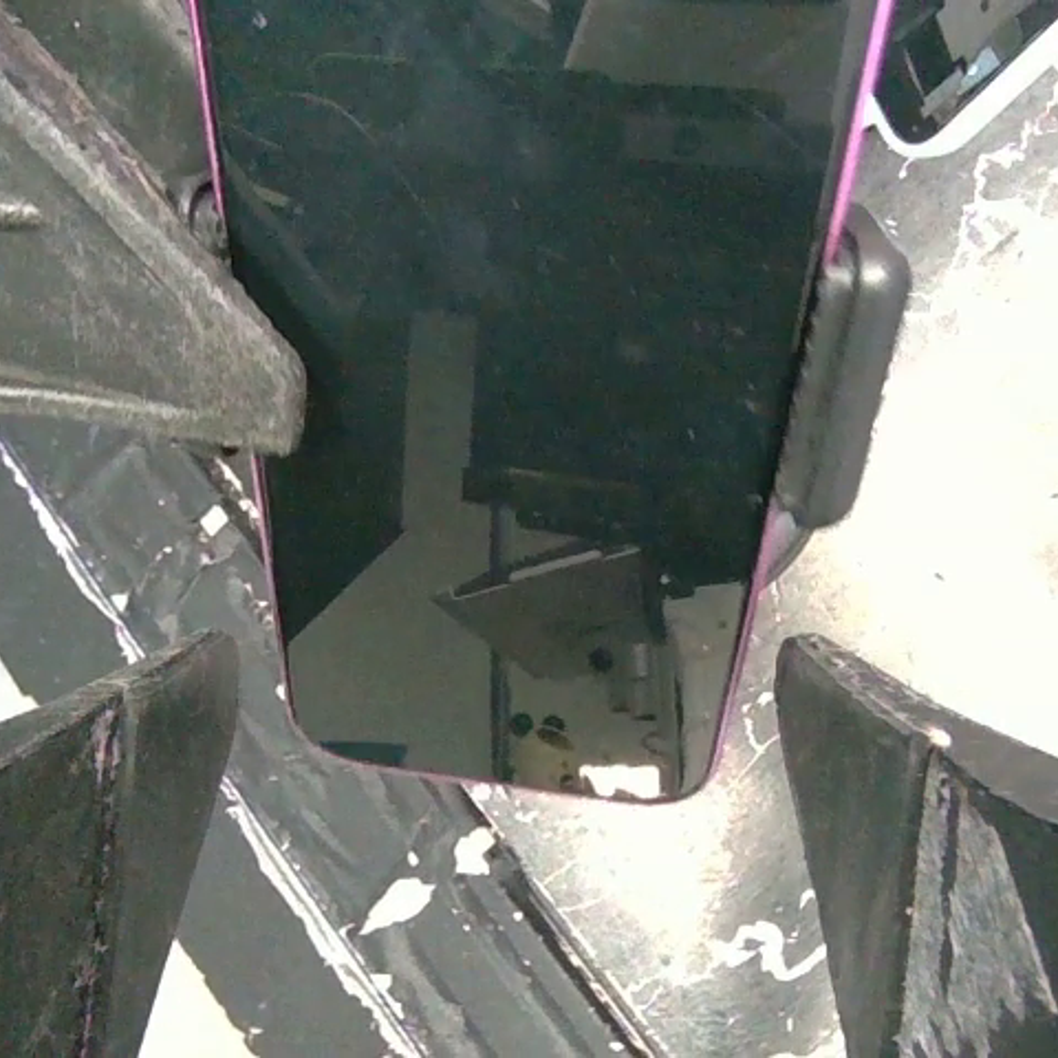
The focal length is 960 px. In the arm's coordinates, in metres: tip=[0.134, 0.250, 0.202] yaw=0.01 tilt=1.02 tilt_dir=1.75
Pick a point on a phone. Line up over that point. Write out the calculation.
Phone: pixel (534, 181)
Where the gripper would land: (502, 652)
Offset right in the image ≈ 0.020 m
Offset up in the image ≈ 0.048 m
Image right, in the arm's axes = (cos(yaw), sin(yaw)) = (cos(0.01), sin(0.01)) = (1.000, 0.010)
Image up, in the arm's axes = (-sin(yaw), cos(yaw)) = (-0.010, 1.000)
Move = offset right × image right + offset up × image up = 0.020 × (1.000, 0.010) + 0.048 × (-0.010, 1.000) = (0.020, 0.048) m
New position = tip + move = (0.134, 0.250) + (0.020, 0.048) = (0.154, 0.298) m
Distance to move = √(0.020² + 0.048²) = 0.052 m
Lined up before moving (within 0.02 m)? 0.052 ≥ 0.02, so no
